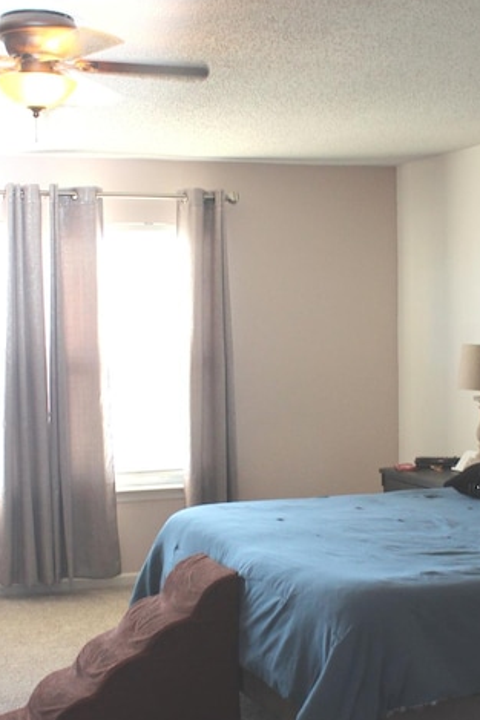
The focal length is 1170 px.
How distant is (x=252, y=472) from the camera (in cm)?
699

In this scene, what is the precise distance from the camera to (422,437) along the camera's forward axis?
7.03 meters

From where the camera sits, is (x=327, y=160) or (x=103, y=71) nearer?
(x=103, y=71)

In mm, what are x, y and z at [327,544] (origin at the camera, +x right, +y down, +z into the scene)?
(320, 678, 4255)

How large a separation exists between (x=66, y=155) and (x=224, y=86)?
81.9 inches

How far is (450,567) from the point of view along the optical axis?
149 inches

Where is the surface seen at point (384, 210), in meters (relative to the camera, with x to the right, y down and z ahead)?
(0.88, -0.91, 7.21)

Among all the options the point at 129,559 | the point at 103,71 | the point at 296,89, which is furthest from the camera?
the point at 129,559

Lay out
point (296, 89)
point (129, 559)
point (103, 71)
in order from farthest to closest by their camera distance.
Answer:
point (129, 559) → point (296, 89) → point (103, 71)

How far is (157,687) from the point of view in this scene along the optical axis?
3878 mm

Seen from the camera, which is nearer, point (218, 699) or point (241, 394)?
point (218, 699)

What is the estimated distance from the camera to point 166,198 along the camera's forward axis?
681cm

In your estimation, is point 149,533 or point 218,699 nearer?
point 218,699

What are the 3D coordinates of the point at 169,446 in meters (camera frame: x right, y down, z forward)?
(-0.42, 0.51, 6.90)

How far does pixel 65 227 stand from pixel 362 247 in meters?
1.82

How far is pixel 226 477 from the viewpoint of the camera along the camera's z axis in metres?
6.75

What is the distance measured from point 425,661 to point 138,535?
3573 mm

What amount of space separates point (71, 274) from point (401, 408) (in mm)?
2201

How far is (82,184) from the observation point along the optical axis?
6.72 metres

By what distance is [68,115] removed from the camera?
5.36m

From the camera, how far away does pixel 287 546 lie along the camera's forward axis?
4221 mm

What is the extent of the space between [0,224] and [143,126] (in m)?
1.32

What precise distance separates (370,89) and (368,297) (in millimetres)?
2429
